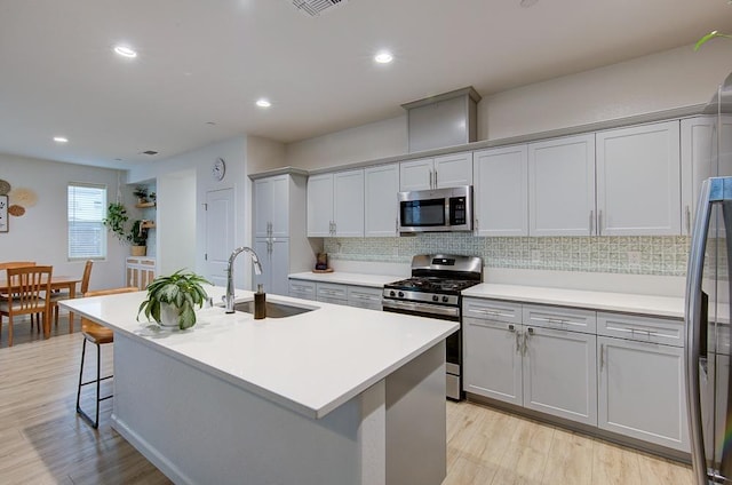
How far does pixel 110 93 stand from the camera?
131 inches

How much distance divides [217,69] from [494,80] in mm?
2366

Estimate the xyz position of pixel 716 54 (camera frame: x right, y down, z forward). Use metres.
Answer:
(2.46, -1.32, 2.45)

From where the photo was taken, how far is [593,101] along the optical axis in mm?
2893

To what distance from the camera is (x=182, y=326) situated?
169 centimetres

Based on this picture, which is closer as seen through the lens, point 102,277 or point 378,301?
point 378,301

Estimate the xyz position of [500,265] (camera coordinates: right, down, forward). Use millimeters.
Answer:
(1285, 224, 3340)

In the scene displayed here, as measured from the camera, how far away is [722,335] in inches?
37.3

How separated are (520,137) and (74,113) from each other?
4632 mm

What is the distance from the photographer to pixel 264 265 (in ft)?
14.9

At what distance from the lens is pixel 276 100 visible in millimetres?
3525

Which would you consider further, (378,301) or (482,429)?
(378,301)

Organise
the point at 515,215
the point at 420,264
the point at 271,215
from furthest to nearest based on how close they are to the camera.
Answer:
the point at 271,215 → the point at 420,264 → the point at 515,215

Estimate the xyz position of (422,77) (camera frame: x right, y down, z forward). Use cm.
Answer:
(49, -143, 301)

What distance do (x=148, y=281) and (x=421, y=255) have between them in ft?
17.9

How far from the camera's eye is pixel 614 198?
2.55m

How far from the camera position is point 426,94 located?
3.36 metres

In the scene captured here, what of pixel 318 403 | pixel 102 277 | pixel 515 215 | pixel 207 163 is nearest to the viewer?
pixel 318 403

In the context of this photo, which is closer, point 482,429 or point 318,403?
point 318,403

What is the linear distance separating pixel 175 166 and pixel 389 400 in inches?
229

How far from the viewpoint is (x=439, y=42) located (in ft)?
8.16

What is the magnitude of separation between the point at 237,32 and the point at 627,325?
3.20m

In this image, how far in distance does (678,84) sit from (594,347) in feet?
6.67
